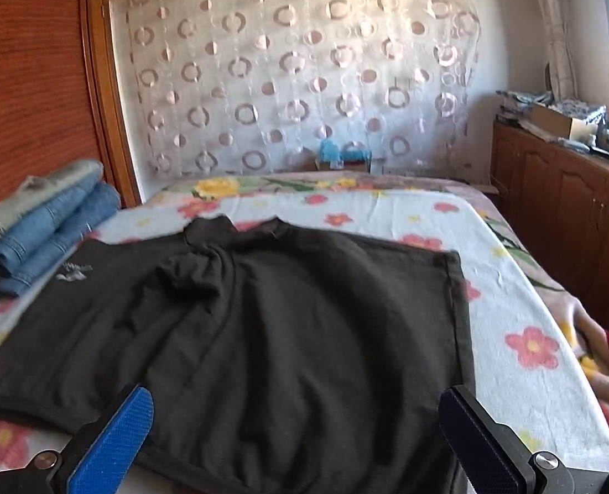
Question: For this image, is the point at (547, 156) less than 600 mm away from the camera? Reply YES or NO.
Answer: NO.

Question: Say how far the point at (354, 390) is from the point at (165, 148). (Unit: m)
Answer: 2.272 m.

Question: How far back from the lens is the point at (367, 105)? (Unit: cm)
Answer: 188.0 cm.

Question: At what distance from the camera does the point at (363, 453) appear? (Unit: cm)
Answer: 14.0 cm.

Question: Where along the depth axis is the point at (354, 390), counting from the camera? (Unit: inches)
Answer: 6.9 in.

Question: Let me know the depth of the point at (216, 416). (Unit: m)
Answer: 0.161 m.

